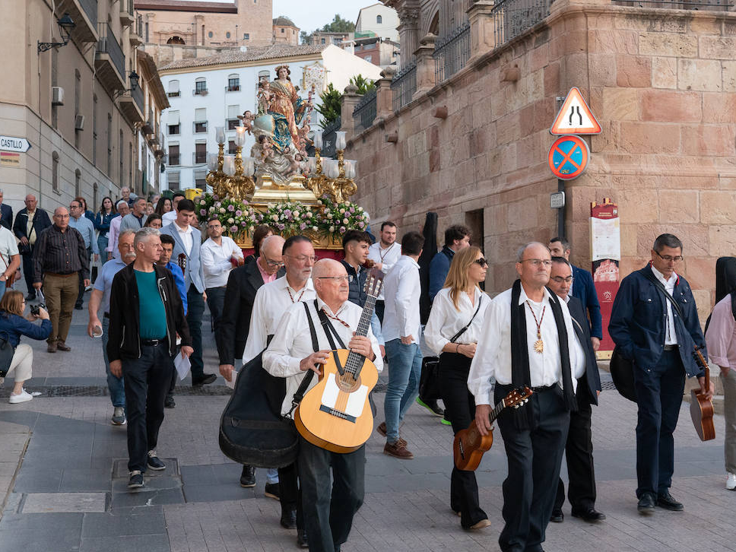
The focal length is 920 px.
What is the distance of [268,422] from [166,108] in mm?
69355

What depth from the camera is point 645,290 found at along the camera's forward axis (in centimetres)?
659

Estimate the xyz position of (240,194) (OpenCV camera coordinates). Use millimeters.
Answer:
(-1996, -1280, 14352)

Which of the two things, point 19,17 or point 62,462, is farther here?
point 19,17

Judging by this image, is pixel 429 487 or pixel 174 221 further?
pixel 174 221

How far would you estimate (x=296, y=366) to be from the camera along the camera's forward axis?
471 centimetres

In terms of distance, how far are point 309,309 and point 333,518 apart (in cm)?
109

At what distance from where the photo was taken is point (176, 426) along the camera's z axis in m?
8.70

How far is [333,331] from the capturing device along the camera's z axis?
4.86m

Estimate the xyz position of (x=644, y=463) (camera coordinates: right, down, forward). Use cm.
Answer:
(188, 128, 641)

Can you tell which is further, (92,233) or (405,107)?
(405,107)

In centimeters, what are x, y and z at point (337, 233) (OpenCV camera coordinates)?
(-48, -65, 1418)

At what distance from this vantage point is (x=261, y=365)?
5054 millimetres

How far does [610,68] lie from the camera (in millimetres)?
12800

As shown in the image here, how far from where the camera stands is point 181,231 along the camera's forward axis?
10861 mm

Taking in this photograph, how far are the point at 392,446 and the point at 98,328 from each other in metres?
2.77

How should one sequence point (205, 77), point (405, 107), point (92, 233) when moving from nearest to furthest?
point (92, 233) < point (405, 107) < point (205, 77)

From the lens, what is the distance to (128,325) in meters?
6.69

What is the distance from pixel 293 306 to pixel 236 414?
25.5 inches

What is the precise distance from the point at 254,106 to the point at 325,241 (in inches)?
2290

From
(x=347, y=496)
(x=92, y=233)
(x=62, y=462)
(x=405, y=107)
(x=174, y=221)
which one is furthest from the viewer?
(x=405, y=107)

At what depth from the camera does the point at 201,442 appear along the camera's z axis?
8.10m

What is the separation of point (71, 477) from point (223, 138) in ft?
29.7
